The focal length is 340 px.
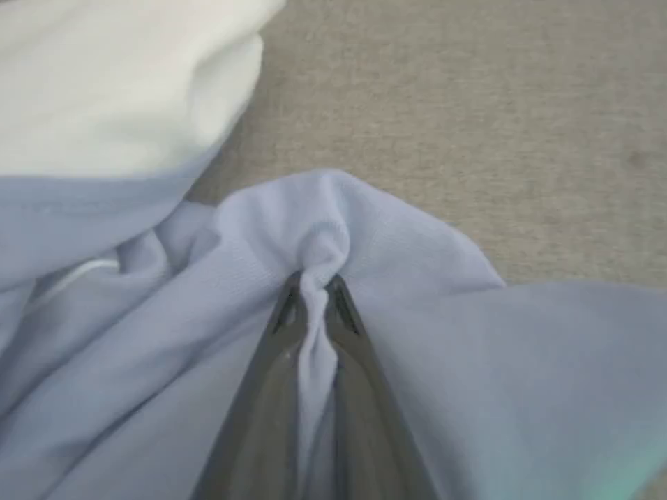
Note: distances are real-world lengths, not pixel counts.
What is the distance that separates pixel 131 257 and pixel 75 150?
0.033m

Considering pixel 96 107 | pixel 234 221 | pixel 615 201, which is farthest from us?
pixel 615 201

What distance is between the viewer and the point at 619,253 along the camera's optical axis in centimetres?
11.6

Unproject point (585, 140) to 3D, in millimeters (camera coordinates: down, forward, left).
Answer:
(-39, 128, -89)

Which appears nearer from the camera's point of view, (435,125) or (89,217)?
(89,217)

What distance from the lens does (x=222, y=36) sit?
0.281 ft

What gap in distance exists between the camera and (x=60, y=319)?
87 millimetres

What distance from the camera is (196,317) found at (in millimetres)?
88

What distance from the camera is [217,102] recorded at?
0.307ft

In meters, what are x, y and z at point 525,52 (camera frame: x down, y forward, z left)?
(-0.077, 0.139, -0.075)

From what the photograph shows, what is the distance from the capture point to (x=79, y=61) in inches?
3.00

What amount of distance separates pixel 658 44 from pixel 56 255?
22.9cm

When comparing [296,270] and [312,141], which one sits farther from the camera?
[312,141]

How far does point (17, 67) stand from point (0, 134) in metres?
0.018

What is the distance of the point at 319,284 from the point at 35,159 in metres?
0.076

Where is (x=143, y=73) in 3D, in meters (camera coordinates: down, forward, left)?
(-0.042, 0.077, 0.045)

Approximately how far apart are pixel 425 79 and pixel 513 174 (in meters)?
0.048

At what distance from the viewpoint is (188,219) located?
0.105 m

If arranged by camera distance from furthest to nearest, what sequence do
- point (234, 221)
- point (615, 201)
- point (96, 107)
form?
point (615, 201)
point (234, 221)
point (96, 107)

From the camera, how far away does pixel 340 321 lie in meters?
0.083

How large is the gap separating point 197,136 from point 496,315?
0.307 ft

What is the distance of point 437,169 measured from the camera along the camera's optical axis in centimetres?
12.2
